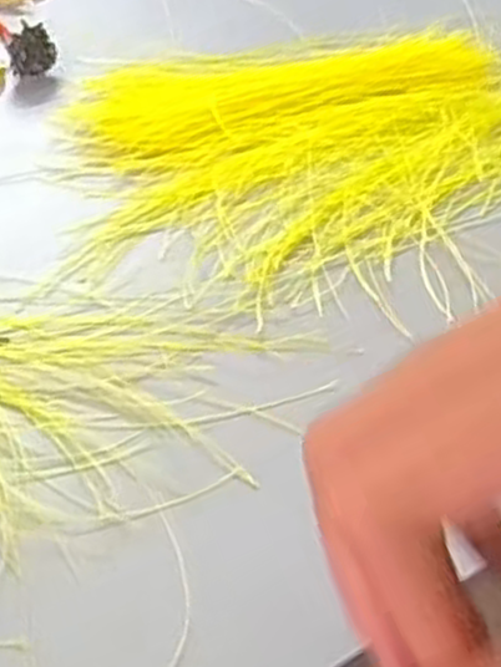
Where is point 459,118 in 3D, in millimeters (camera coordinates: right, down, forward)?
(109, -113, 506)

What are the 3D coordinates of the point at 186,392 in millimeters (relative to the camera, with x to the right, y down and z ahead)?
(-25, 23, 369)

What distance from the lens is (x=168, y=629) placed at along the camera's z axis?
30.5 centimetres

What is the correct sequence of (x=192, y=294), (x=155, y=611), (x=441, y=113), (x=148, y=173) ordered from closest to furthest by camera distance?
(x=155, y=611), (x=192, y=294), (x=148, y=173), (x=441, y=113)

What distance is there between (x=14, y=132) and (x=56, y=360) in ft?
0.508

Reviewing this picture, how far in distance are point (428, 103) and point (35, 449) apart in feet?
0.959

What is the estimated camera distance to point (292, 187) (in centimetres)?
45.6

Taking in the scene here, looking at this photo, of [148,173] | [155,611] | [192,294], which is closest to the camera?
[155,611]

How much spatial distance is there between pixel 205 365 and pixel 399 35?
281 mm

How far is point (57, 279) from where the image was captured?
1.310ft

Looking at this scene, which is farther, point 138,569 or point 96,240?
point 96,240

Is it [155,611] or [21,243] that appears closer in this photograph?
[155,611]

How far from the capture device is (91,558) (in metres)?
0.315

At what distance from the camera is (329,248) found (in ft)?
1.430

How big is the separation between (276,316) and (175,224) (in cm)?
6.7

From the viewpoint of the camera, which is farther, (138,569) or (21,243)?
(21,243)

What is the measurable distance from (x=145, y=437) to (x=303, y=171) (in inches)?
6.93

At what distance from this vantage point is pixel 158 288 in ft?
1.325

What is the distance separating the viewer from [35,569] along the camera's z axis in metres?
0.308

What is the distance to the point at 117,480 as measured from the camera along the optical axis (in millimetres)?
335

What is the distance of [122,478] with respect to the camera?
0.336 m

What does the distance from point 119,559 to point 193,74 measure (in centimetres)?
29.1

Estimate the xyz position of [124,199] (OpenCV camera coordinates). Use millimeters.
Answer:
(-59, -62, 437)
